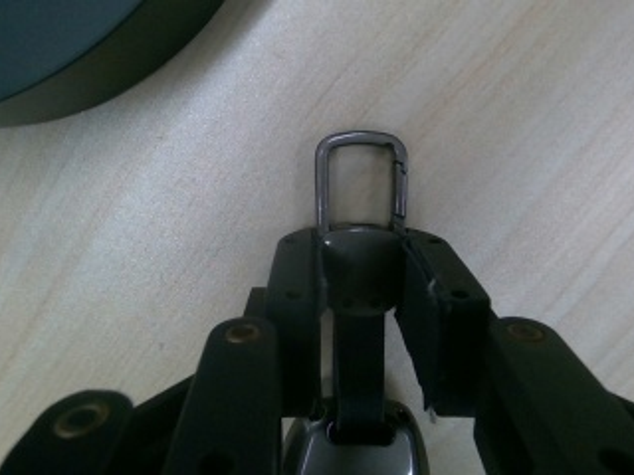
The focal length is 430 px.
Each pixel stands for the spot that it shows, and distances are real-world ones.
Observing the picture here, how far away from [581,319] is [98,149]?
0.432 feet

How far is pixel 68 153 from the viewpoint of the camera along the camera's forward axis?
0.10 meters

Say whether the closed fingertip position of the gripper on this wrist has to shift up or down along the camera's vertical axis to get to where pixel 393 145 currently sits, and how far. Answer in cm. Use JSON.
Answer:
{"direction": "up", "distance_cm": 2.9}

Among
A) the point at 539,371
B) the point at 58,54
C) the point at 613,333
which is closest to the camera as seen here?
the point at 539,371

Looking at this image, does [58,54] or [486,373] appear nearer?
[486,373]

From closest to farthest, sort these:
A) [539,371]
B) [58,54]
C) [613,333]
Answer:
[539,371], [58,54], [613,333]

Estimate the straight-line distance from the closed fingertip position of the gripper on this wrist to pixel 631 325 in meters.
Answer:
0.08

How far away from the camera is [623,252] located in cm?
11.1

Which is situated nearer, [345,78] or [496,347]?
[496,347]

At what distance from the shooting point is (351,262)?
86mm

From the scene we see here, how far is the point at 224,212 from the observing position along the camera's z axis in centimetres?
10.6

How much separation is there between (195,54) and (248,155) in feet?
0.08

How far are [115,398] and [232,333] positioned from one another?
0.02m

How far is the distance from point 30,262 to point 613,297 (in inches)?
5.99

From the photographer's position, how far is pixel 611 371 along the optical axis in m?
0.12

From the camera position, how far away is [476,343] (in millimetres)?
71

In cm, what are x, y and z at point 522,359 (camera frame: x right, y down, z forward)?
(3.0, 1.8, 6.3)

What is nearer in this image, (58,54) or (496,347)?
(496,347)

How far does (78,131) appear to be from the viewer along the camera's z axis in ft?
0.33

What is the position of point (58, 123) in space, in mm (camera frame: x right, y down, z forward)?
(-60, -26, 100)

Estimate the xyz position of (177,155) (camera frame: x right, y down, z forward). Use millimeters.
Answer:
(-33, -20, 102)

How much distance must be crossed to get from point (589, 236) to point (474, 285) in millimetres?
58

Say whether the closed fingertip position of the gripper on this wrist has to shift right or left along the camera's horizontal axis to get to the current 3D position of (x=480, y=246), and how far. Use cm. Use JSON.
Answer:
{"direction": "right", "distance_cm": 3.2}

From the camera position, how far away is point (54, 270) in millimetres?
108

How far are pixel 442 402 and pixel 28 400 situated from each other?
4.37 inches

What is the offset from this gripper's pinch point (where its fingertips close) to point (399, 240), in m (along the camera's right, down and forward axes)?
(0.006, -0.007, -0.028)

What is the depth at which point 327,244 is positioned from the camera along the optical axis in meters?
0.09
